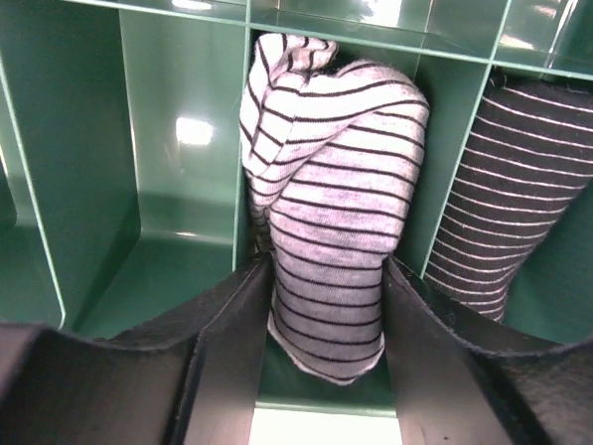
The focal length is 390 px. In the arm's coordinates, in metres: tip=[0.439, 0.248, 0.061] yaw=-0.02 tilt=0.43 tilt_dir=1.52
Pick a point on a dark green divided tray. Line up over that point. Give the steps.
Dark green divided tray: at (124, 221)
Spot straight below the gripper: (322, 259)
Error right in the picture ~ -0.088 m
Error up in the picture ~ 0.002 m
Picture right, in the arm's axes = (cos(yaw), sin(yaw)) = (cos(-0.02), sin(-0.02)) = (1.000, -0.020)
Picture up, in the arm's axes = (-sin(yaw), cos(yaw)) = (0.020, 1.000)
Move = error right * picture right + error up * picture up = -0.088 * (1.000, -0.020) + 0.002 * (0.020, 1.000) = (-0.088, 0.004) m
New position = tip + move = (0.439, 0.248) + (-0.088, 0.004) = (0.351, 0.252) m
Length of the move = sqrt((-0.088)**2 + 0.004**2) = 0.088 m
Already lined up (within 0.02 m)? 0.088 >= 0.02, so no
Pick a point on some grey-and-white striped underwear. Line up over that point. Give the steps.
Grey-and-white striped underwear: at (332, 141)
Spot straight below the gripper: (322, 259)
Error right in the picture ~ 0.003 m
Error up in the picture ~ 0.051 m
Picture right, in the arm's axes = (cos(yaw), sin(yaw)) = (cos(-0.02), sin(-0.02)) = (1.000, -0.020)
Picture up, in the arm's axes = (-sin(yaw), cos(yaw)) = (0.020, 1.000)
Move = error right * picture right + error up * picture up = 0.003 * (1.000, -0.020) + 0.051 * (0.020, 1.000) = (0.004, 0.051) m
New position = tip + move = (0.439, 0.248) + (0.004, 0.051) = (0.443, 0.299) m
Length of the move = sqrt(0.004**2 + 0.051**2) = 0.051 m
Already lined up (within 0.02 m)? 0.051 >= 0.02, so no
